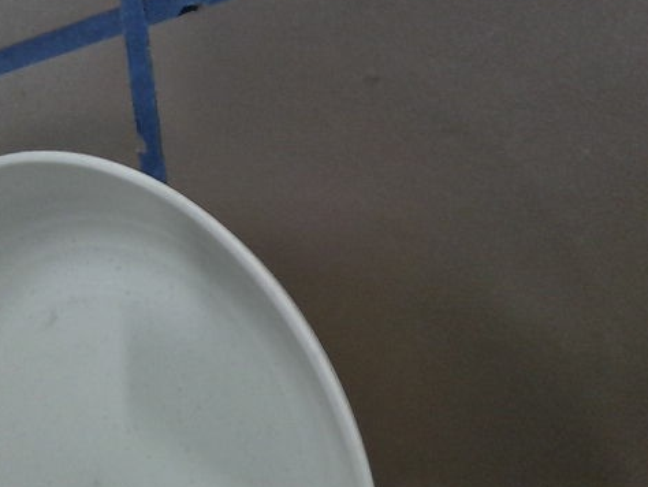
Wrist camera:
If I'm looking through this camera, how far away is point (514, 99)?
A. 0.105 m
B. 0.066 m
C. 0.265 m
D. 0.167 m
D

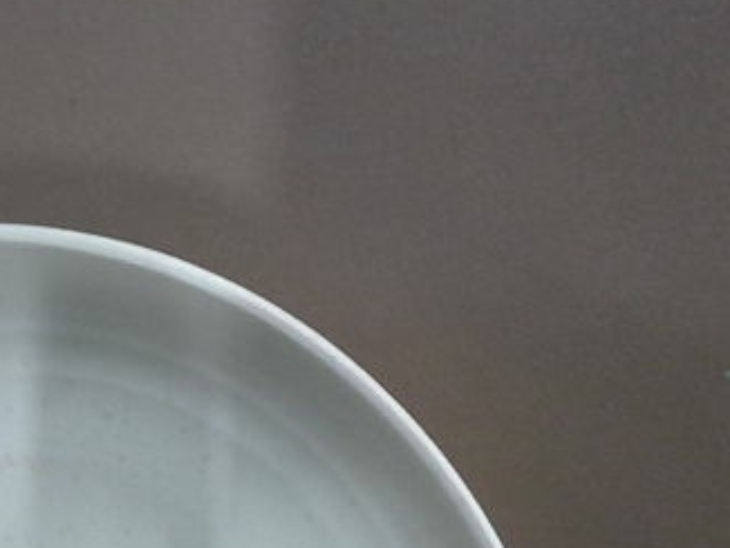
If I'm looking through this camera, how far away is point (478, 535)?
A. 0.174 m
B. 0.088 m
A

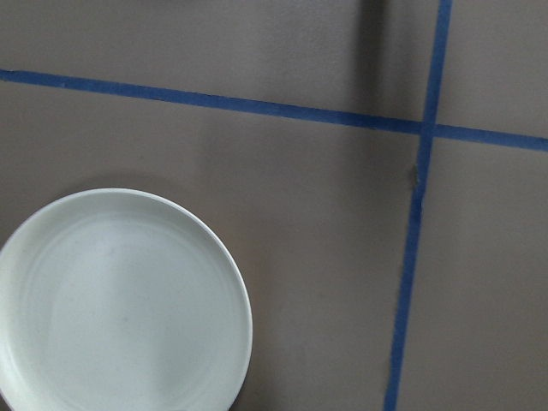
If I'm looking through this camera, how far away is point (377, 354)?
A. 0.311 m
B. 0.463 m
A

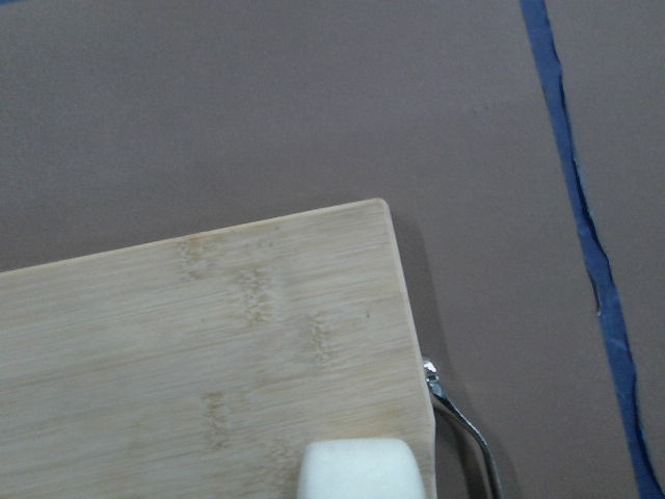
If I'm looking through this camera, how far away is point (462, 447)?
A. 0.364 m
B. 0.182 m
B

